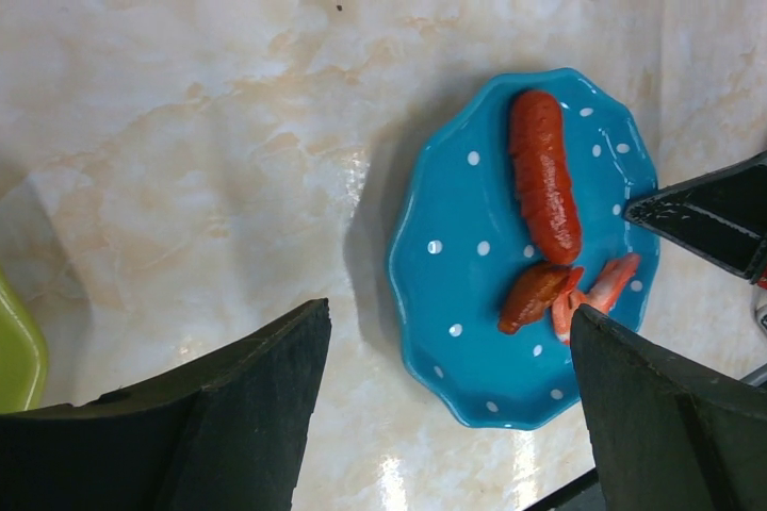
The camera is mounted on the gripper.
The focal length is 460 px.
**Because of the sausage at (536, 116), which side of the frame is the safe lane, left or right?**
Left

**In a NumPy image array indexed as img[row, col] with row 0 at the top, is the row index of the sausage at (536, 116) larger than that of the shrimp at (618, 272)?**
No

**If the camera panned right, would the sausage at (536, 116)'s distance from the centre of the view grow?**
No

